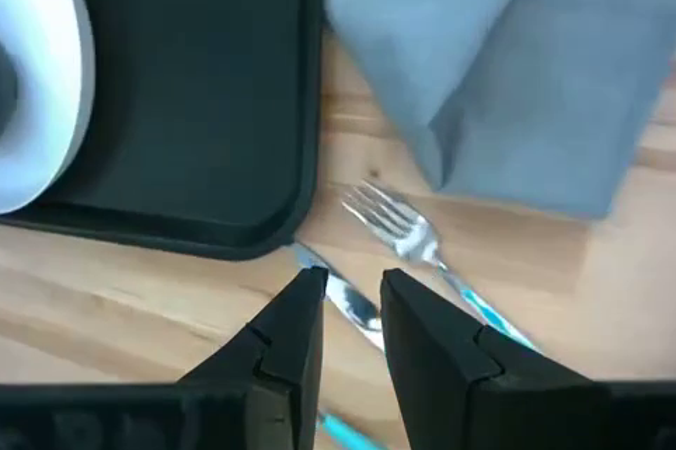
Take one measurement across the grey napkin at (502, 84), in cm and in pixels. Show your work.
True size ~ 15.2 cm
Endpoints: (359, 67), (654, 103)
Apparent size = sqrt((654 - 359)**2 + (103 - 67)**2) = 297 px
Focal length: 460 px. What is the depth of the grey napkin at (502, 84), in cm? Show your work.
Distance from the camera = focal length * true size / apparent size = 460 * 15.2 / 297 = 23.5 cm
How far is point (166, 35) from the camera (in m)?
0.320
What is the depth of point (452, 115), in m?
0.248
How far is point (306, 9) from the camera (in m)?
0.276
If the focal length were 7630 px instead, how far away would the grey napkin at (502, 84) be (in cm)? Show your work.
Distance from the camera = focal length * true size / apparent size = 7630 * 15.2 / 297 = 390.5 cm
